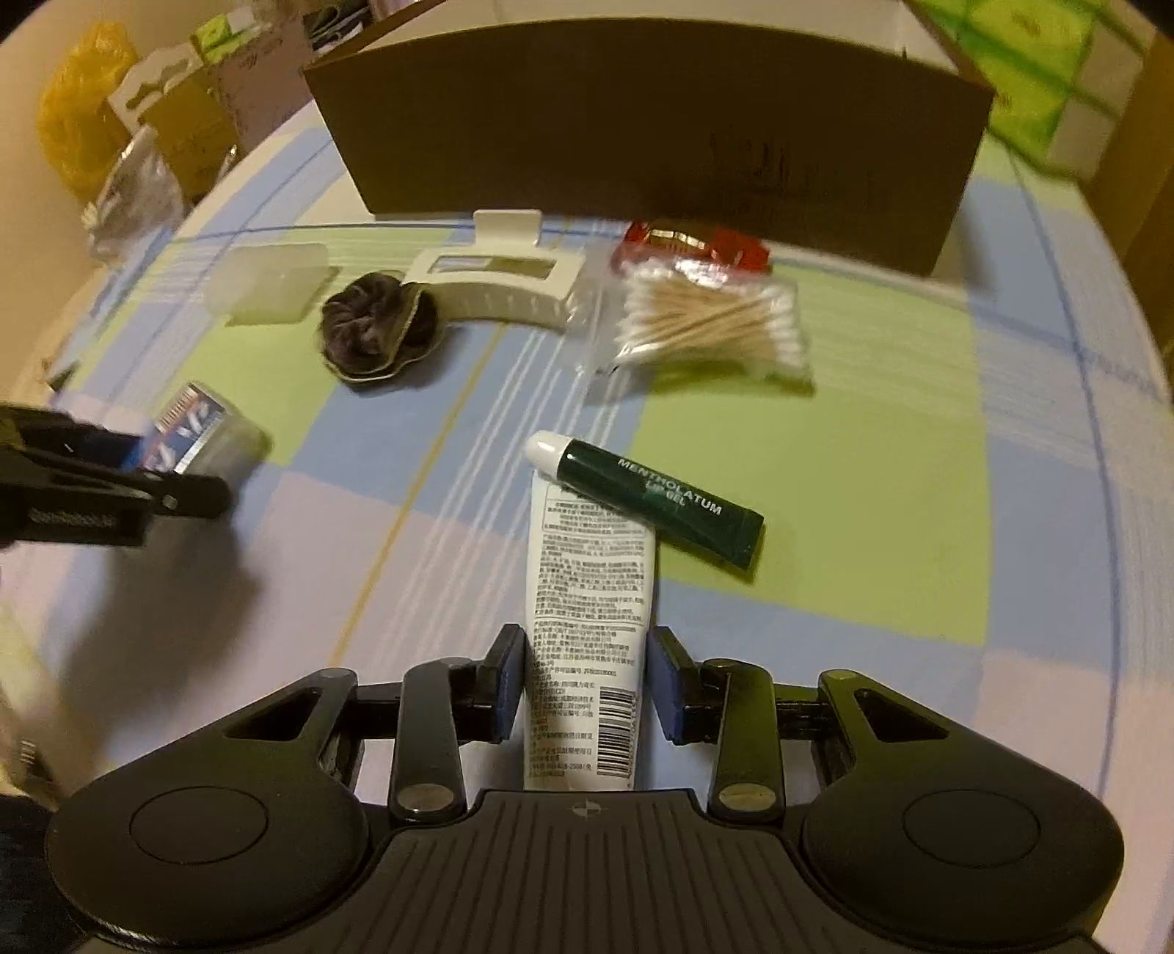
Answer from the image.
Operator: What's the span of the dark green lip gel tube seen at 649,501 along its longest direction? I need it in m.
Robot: 0.080 m.
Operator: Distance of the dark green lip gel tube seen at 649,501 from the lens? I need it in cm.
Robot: 16.0 cm or so.
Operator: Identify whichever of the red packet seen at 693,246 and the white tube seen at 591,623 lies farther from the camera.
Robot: My answer is the red packet.
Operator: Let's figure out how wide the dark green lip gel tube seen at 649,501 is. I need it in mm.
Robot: My estimate is 16 mm.
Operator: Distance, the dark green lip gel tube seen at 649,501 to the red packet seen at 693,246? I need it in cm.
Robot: It comes to 12.3 cm.
